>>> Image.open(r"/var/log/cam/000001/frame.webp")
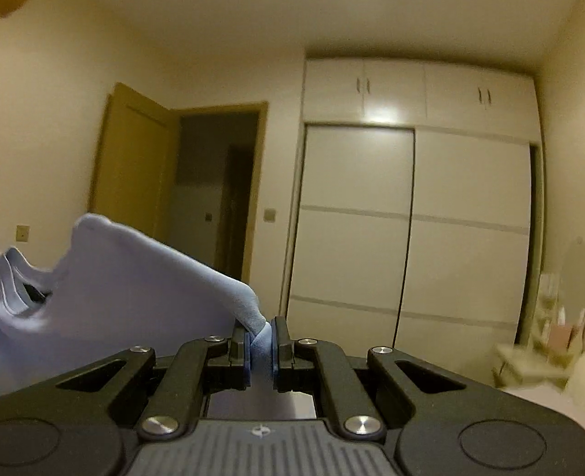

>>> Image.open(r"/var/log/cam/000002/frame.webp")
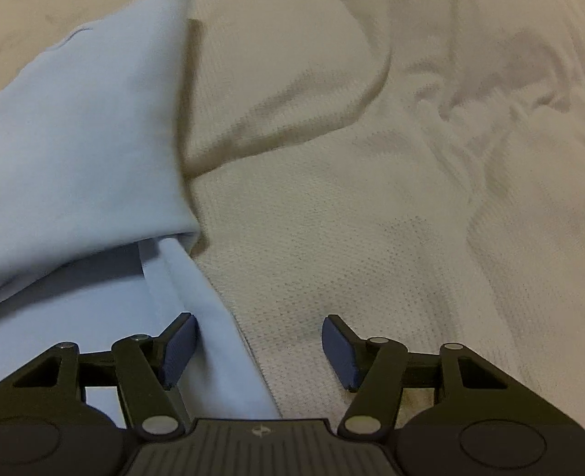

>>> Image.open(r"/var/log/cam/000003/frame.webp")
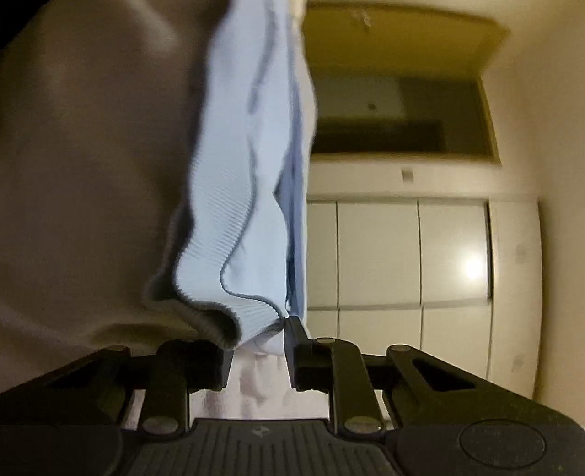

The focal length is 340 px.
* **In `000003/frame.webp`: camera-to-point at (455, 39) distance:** 2.05 m
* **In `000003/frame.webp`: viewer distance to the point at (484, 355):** 1.95 m
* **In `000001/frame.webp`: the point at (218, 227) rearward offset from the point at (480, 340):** 1.01 m
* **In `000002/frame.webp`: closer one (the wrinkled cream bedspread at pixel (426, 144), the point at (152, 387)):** the point at (152, 387)
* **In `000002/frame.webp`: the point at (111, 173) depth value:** 0.15 m
